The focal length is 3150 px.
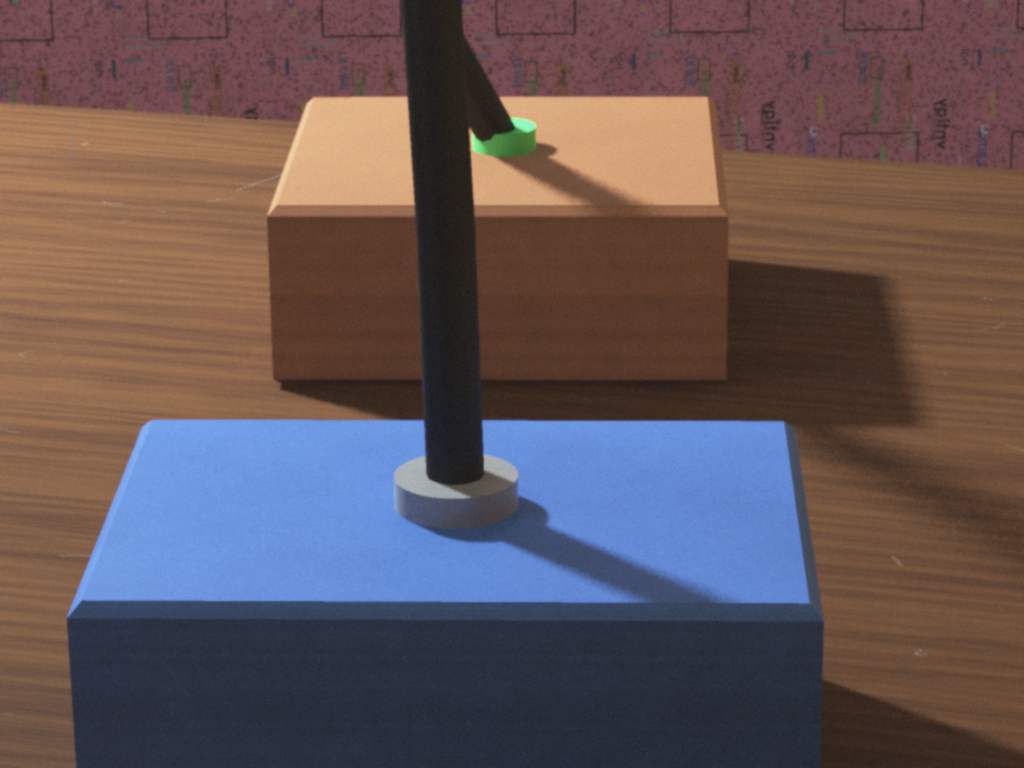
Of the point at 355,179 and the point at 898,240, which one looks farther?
the point at 898,240

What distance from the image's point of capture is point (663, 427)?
0.524m

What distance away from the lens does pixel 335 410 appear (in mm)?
664

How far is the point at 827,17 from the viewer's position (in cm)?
353.3

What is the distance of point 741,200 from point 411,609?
0.364 metres

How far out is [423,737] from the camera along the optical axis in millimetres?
463

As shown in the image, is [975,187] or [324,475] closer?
[324,475]

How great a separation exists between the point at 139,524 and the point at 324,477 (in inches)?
1.32

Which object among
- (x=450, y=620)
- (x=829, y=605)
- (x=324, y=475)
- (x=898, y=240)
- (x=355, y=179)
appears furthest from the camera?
(x=898, y=240)

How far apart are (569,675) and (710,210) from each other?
220 mm

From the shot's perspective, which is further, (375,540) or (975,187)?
(975,187)

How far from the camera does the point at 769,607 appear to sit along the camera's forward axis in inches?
17.96

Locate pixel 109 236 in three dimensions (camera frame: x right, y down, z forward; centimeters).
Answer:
(-10.0, -3.7, 78.1)

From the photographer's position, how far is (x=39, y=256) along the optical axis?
76.6 centimetres

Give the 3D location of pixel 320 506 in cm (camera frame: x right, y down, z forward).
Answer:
(-3.0, 1.9, 49.3)

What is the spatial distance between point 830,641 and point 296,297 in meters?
0.168

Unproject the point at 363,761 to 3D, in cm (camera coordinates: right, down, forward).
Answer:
(-2.2, 5.6, 46.5)

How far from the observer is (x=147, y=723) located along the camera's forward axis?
464 mm

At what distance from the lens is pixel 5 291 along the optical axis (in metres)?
0.741

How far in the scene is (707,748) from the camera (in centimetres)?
46.3

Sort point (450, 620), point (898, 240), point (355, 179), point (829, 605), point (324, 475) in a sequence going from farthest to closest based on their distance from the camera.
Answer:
point (898, 240) → point (355, 179) → point (829, 605) → point (324, 475) → point (450, 620)

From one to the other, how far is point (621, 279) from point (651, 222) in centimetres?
1.4
